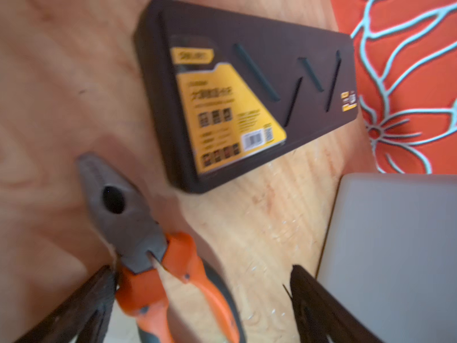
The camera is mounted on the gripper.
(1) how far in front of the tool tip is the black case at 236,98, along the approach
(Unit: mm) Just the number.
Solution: 54
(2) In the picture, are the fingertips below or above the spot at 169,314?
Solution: above
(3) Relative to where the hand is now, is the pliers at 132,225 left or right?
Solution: left
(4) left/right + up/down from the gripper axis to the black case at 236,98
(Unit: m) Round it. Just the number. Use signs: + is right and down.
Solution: [0.02, -0.07]
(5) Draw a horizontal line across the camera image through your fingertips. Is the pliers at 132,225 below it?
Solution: no
